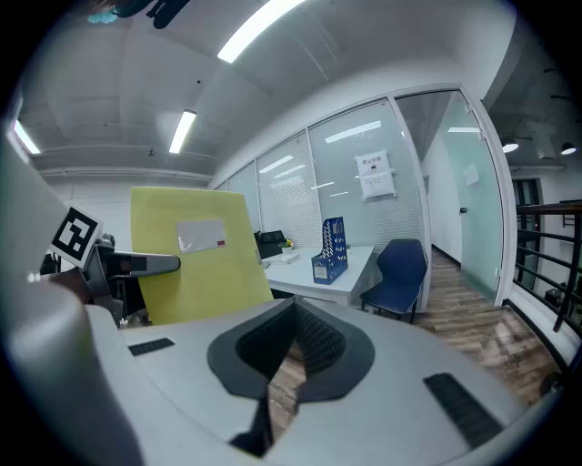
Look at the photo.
As far as I can tell, the folder seen at (191,265) is 0.20 meters from the camera.
The Euclidean distance from the folder seen at (191,265) to the spot at (330,174) measures 1.59 meters.
The 3D distance between the spot at (217,266) and the spot at (319,113) comes to 2.11 meters.
Along the camera's viewing axis, the spot at (319,113) is 1.48 meters out.
